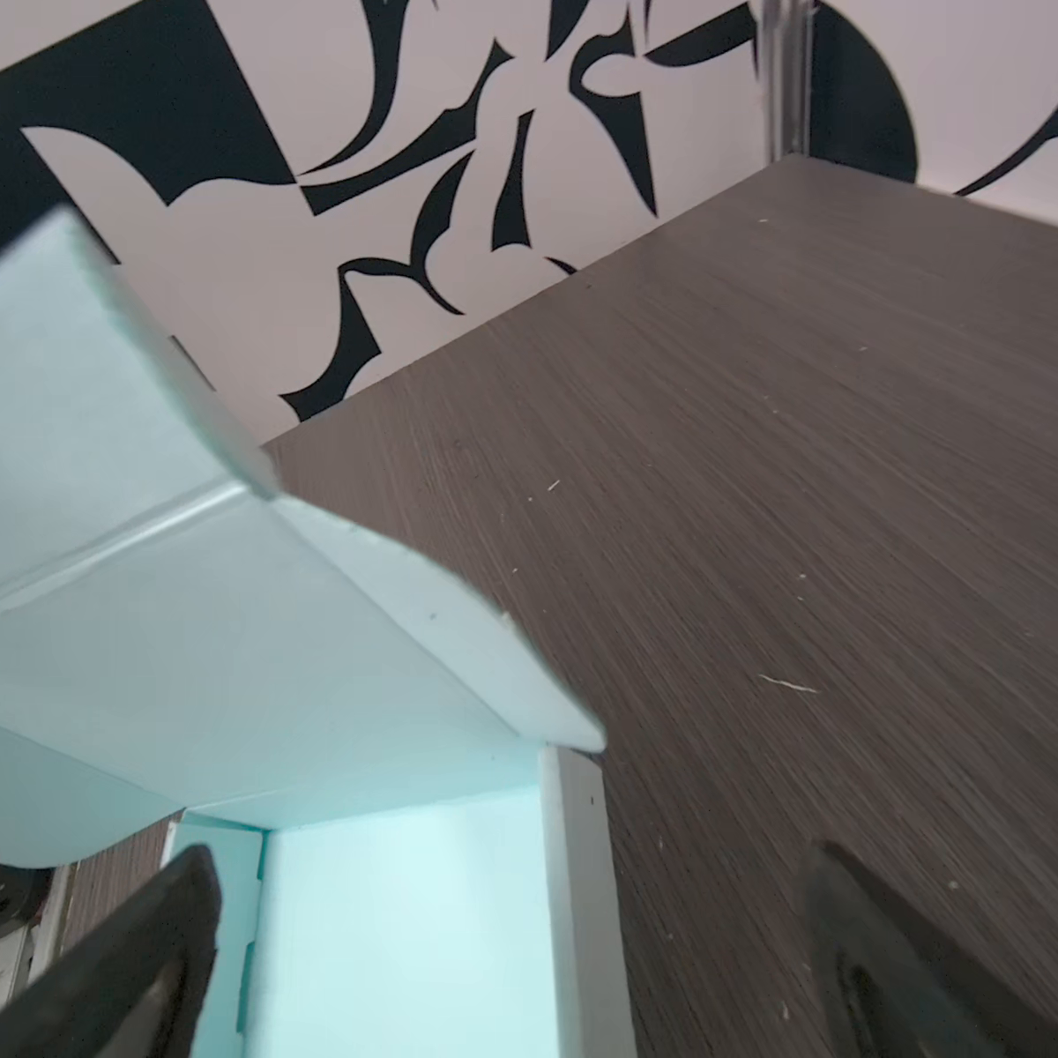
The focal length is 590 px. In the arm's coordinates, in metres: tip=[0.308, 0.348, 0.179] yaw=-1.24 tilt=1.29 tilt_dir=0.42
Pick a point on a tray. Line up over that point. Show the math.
Tray: pixel (402, 942)
Going straight down, the gripper lands at: (650, 1041)
Gap right in the picture ≈ -0.082 m
Gap up in the picture ≈ 0.028 m
Picture right, in the arm's axes = (cos(yaw), sin(yaw)) = (cos(-1.24), sin(-1.24)) = (0.325, -0.946)
Picture up, in the arm's axes = (-sin(yaw), cos(yaw)) = (0.946, 0.325)
Move = gap right × picture right + gap up × picture up = -0.082 × (0.325, -0.946) + 0.028 × (0.946, 0.325) = (0.000, 0.087) m
Goal = tip + move = (0.308, 0.348) + (0.000, 0.087) = (0.308, 0.435) m
Distance to move = √(0.000² + 0.087²) = 0.087 m
Lined up already (within 0.02 m)? 0.087 ≥ 0.02, so no
